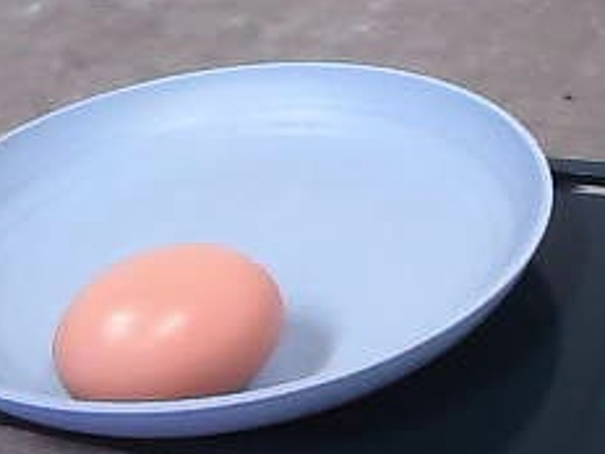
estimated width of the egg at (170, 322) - 5.5cm.
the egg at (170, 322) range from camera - 28.9cm.
